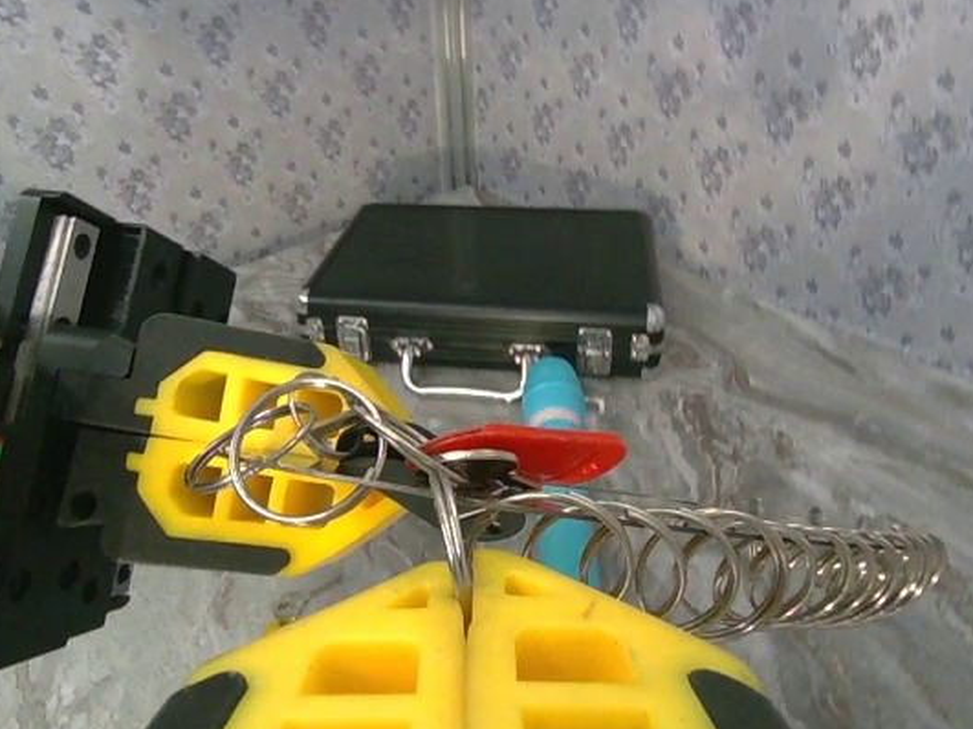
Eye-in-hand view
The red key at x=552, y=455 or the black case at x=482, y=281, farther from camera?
Seen from the camera, of the red key at x=552, y=455 and the black case at x=482, y=281 the further one is the black case.

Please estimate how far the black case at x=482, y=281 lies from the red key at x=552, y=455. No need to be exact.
distance from the black case at x=482, y=281 to the red key at x=552, y=455 is roughly 19in

